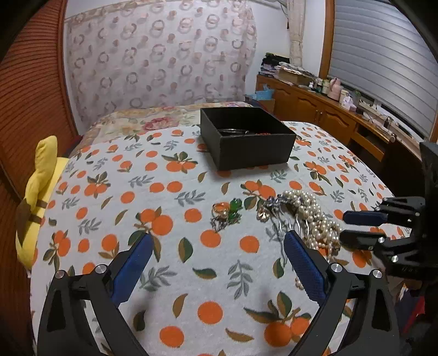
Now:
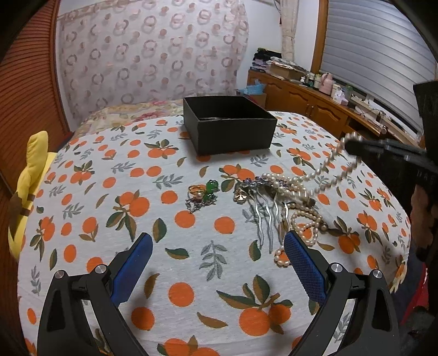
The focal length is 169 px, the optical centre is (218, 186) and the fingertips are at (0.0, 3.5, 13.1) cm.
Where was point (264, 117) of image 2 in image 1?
[284, 132]
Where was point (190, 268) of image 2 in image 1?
[218, 287]
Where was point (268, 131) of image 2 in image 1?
[288, 146]
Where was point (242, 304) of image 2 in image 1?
[267, 319]
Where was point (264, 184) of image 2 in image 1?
[286, 202]
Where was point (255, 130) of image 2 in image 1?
[276, 145]
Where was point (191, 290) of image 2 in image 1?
[219, 308]
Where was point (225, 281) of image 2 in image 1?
[251, 298]
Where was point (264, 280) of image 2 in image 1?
[287, 296]
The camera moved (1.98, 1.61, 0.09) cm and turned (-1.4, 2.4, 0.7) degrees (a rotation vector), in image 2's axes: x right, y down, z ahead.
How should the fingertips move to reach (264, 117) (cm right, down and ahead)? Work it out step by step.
Same point in image 1: (284, 132)
Lens distortion: too large to triangulate
Depth: about 27.0 cm
Right of the camera: about 7.9 cm
Down from the camera: about -12.0 cm
Offset = (right, down, depth) - fingertips = (7.9, -12.0, 27.0) - (0.0, 3.5, 13.1) = (7.9, -15.5, 13.9) cm
Between the fingers? no
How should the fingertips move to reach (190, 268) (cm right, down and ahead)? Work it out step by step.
Same point in image 1: (218, 287)
Lens distortion: too large to triangulate
Depth: about 13.2 cm
Right of the camera: about -2.4 cm
Down from the camera: about 7.1 cm
Offset = (right, down, depth) - fingertips = (-2.4, 7.1, 13.2) - (0.0, 3.5, 13.1) = (-2.4, 3.6, 0.1) cm
Between the fingers? no
